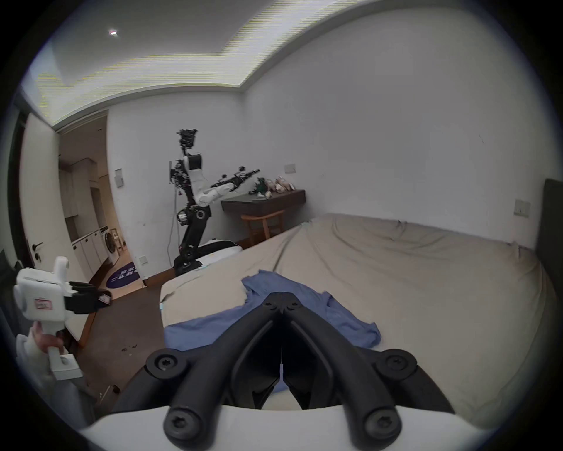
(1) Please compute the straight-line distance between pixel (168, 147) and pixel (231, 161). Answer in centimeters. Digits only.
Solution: 92
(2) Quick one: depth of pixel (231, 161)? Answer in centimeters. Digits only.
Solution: 223
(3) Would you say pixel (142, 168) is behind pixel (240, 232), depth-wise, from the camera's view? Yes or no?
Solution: no
